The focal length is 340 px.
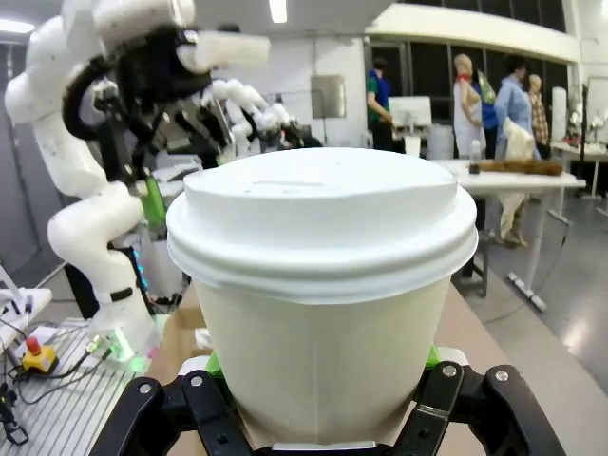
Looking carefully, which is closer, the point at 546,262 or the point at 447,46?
the point at 546,262

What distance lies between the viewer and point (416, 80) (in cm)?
585.9

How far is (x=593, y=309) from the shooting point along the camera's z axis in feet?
6.022

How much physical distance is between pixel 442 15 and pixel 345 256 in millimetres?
7034

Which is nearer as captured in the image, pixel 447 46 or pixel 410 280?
pixel 410 280

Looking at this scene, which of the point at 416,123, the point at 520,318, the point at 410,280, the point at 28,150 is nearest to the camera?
the point at 410,280

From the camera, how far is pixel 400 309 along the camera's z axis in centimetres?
7.1

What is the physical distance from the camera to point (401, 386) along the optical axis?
3.43 inches

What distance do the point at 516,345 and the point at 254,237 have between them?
2188 millimetres

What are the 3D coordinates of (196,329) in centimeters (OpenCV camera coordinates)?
(-20.9, 17.8, 63.3)

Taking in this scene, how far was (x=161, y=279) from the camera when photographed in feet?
8.217

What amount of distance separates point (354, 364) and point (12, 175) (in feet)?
13.509

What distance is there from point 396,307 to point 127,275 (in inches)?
30.81

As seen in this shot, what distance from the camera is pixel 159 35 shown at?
0.777ft

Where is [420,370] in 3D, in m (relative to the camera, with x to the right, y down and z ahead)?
(0.034, 0.039, 0.092)

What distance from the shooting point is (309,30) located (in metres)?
5.287

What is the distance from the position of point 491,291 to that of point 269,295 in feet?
8.819

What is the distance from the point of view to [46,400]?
1.924 ft

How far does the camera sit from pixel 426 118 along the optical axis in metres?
4.600

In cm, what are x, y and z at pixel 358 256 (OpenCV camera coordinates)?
(1.0, 0.3, 6.2)

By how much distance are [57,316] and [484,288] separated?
3350mm

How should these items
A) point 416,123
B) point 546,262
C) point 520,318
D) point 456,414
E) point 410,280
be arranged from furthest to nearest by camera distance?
point 416,123 > point 546,262 > point 520,318 > point 456,414 > point 410,280

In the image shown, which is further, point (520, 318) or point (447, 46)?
point (447, 46)
